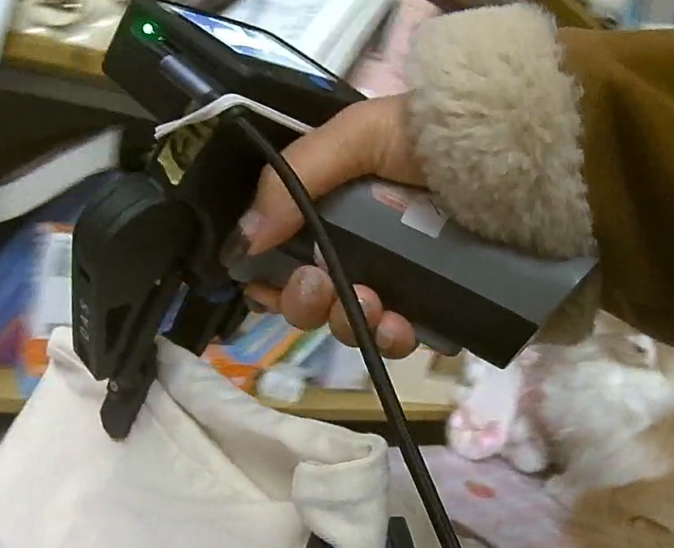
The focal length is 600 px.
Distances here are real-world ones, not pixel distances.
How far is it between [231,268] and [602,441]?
0.534 metres

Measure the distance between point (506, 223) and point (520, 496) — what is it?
53.1cm

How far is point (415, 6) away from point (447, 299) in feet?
1.486

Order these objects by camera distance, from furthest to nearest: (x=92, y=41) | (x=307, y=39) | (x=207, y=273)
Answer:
(x=307, y=39)
(x=92, y=41)
(x=207, y=273)

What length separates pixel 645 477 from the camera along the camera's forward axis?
0.530m

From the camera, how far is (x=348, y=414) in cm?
64.6

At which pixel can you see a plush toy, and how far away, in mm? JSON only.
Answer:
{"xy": [631, 443], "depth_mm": 556}

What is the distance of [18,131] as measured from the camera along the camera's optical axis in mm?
487

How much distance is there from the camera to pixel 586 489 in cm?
59.5

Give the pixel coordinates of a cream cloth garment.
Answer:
[171, 477]

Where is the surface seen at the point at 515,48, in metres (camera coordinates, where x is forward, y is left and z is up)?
(0.171, -0.052, 0.071)

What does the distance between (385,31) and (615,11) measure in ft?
0.904

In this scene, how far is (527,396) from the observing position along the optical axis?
2.289 ft

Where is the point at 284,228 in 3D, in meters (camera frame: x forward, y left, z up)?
(0.179, 0.015, 0.014)

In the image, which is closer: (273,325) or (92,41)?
(92,41)

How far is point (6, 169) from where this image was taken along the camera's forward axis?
0.445 meters

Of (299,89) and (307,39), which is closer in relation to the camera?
(299,89)

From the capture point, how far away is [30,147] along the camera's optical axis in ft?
1.551

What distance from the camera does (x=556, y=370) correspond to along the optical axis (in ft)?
2.104
